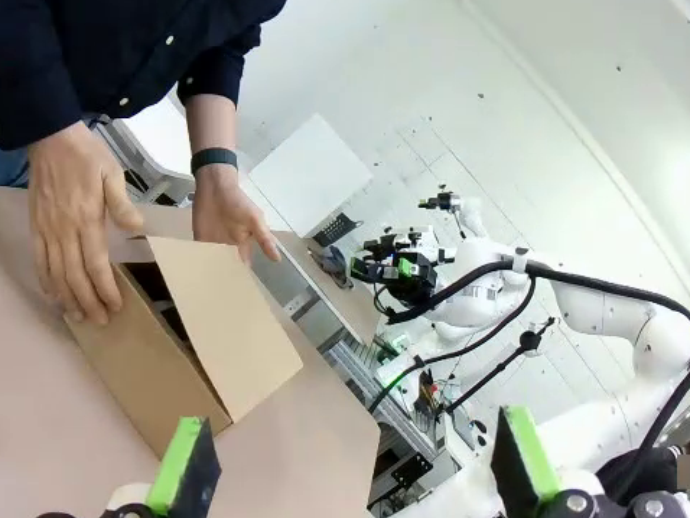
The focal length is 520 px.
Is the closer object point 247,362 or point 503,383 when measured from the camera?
point 247,362

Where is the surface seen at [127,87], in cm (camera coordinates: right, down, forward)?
(-26.8, -21.5, 58.6)

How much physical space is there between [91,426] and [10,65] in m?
0.318

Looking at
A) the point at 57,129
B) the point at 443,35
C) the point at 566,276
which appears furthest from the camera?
the point at 443,35

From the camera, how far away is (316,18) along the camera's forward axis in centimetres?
274.3

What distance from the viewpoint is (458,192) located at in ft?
10.825

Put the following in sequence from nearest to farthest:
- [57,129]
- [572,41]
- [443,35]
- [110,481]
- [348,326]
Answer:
[110,481] → [57,129] → [348,326] → [572,41] → [443,35]

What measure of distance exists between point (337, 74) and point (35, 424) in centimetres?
329.1

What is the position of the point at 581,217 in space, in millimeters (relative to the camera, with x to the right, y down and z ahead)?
(1574, -278, 3238)

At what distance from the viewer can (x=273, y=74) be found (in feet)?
9.833

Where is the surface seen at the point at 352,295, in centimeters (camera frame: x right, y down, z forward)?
(3.7, 16.7, 241.0)

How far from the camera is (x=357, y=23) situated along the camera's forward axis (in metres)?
3.042

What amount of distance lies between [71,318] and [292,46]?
2746 mm

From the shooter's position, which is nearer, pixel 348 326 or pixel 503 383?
pixel 348 326

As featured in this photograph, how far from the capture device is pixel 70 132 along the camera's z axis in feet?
1.321

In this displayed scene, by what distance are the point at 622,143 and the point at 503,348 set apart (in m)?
1.490

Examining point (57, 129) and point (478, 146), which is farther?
point (478, 146)

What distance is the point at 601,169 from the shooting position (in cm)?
319.5

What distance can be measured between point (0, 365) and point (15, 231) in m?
0.183

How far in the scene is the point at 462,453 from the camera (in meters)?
2.019

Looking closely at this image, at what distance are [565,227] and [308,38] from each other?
2.024 meters

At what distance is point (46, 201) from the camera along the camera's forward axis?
40.0 cm

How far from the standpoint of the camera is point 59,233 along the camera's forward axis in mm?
400
